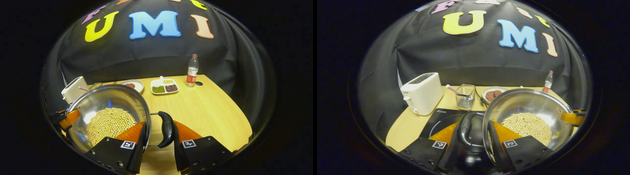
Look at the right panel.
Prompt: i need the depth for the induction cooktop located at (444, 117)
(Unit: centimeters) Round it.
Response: 23cm.

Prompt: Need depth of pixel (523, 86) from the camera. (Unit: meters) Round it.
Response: 0.52m.

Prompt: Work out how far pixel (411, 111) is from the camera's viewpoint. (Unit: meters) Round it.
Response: 0.30m.

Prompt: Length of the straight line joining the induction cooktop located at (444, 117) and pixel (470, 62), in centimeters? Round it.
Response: 40cm.

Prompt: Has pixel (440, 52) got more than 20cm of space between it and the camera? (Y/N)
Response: Y.

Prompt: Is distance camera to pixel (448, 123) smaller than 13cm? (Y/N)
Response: N.

